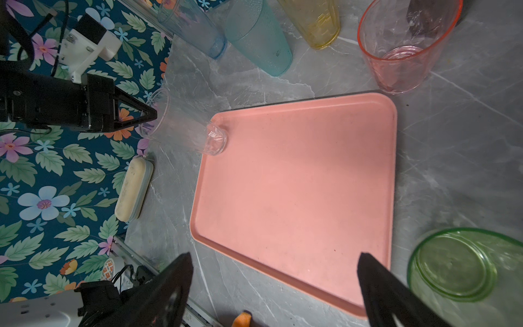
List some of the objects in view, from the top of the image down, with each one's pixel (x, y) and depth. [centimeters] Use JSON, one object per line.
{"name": "beige eraser", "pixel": [136, 180], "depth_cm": 53.7}
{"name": "pink tray", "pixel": [295, 194], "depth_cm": 30.1}

